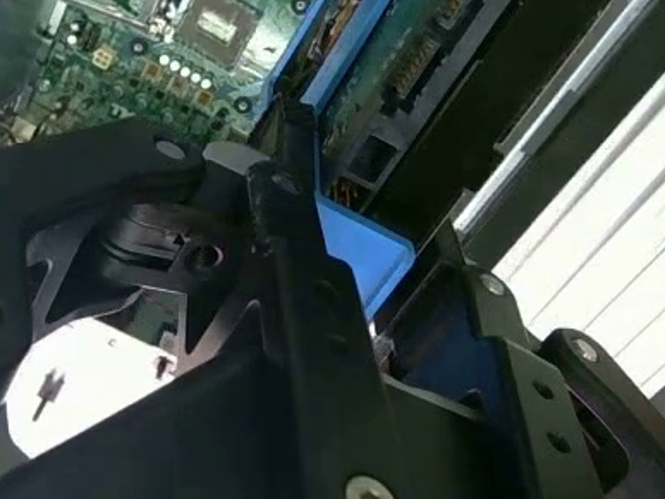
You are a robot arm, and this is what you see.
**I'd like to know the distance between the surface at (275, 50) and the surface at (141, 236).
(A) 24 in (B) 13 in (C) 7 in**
B

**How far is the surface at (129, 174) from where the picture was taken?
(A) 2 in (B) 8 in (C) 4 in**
C

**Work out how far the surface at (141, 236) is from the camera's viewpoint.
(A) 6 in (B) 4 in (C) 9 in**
B

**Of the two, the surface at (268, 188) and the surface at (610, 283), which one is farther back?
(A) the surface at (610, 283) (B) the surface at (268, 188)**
A

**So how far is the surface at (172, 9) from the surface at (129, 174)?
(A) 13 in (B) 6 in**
A

